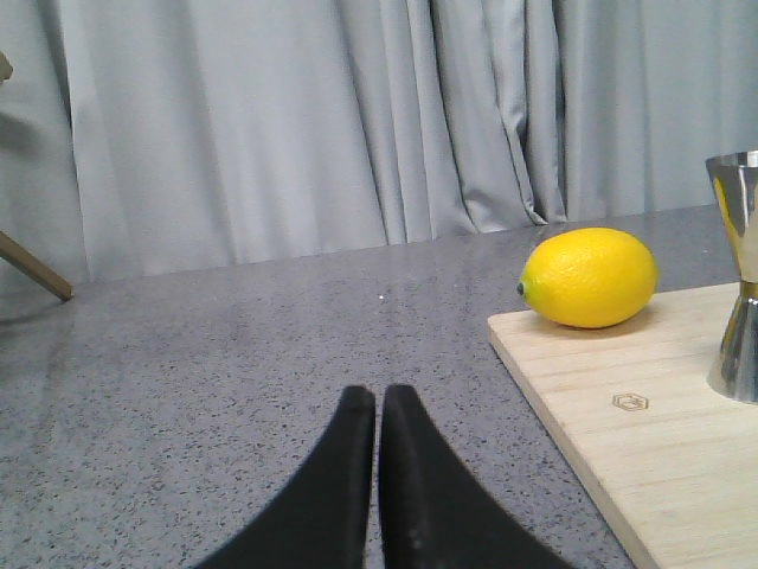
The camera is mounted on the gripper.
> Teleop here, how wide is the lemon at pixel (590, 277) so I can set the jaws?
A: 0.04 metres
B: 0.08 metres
B
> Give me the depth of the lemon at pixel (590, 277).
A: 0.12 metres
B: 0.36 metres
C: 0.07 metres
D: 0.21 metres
B
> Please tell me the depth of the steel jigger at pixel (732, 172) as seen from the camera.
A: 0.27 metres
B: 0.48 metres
A
